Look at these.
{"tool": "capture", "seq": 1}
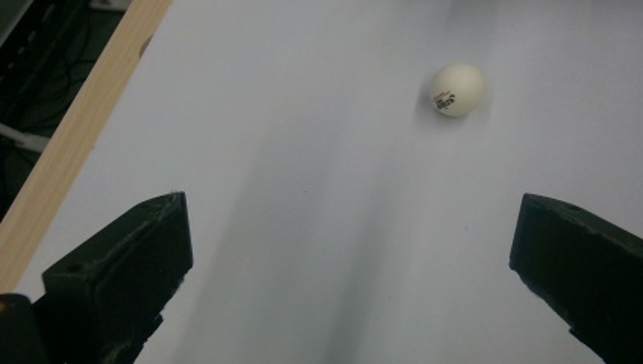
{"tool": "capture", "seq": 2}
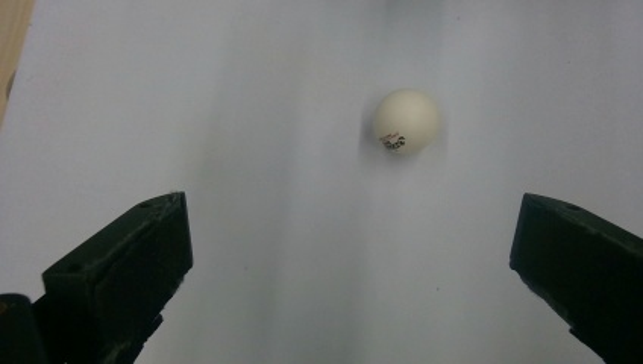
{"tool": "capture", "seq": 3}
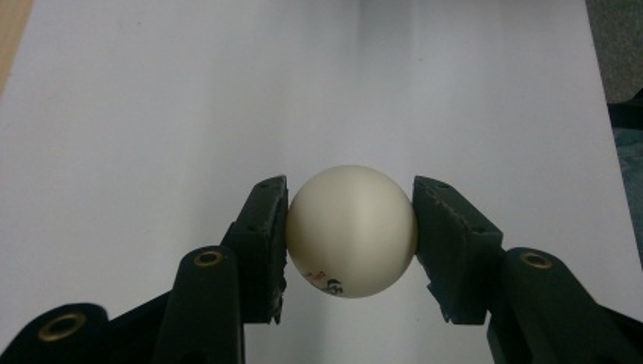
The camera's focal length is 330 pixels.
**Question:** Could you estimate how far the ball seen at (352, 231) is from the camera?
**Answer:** ~7.7 cm.

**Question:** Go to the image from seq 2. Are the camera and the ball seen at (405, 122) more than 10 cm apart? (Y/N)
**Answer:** Y.

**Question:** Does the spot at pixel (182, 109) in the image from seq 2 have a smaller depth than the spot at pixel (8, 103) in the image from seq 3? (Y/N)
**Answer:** Y.

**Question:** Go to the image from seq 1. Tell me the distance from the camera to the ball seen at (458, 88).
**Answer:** ~23.7 cm.

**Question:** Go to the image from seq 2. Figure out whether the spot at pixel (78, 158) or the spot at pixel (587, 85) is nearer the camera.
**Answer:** The spot at pixel (587, 85).

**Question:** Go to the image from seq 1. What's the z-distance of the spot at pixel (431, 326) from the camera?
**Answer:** ~22.0 cm.

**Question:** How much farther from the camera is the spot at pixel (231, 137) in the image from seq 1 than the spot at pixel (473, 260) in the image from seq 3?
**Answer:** 25.4 cm.

